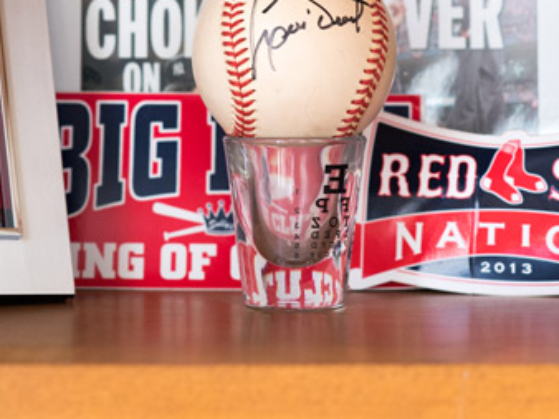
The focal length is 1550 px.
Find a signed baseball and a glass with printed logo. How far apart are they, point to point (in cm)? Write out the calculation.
Signed baseball: at (293, 48), depth ≈ 55.1 cm
Glass with printed logo: at (295, 217), depth ≈ 57.6 cm
Offset across the image ≈ 6.3 cm
Depth offset = 57.6 - 55.1 = 2.5 cm
Straight-line distance = √(offset across the image² + depth offset²) = √(6.3² + 2.5²) = 6.8 cm
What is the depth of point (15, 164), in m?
0.610
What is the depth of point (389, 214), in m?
0.623
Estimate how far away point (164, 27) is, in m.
0.687
